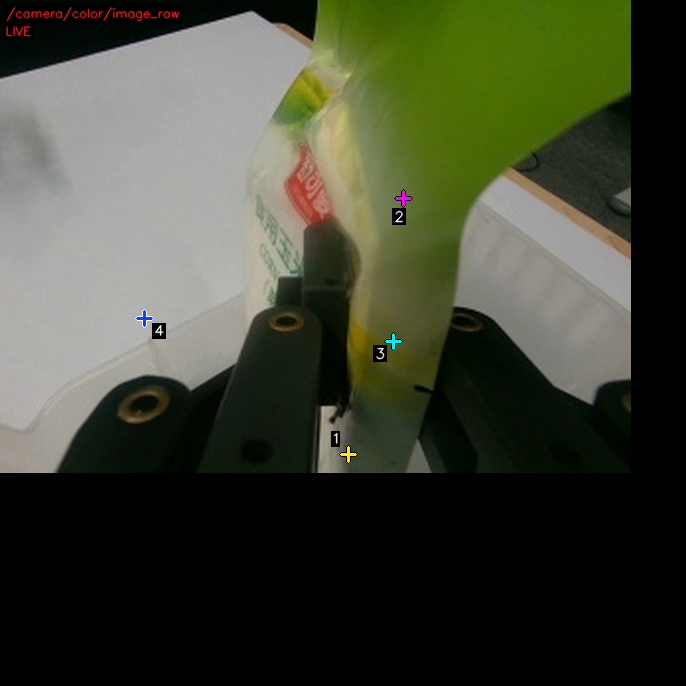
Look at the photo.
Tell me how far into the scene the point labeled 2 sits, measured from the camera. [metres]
About 0.063 meters

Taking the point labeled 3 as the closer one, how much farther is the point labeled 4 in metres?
About 0.215 meters

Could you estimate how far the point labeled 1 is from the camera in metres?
About 0.085 meters

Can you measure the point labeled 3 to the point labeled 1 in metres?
About 0.032 meters

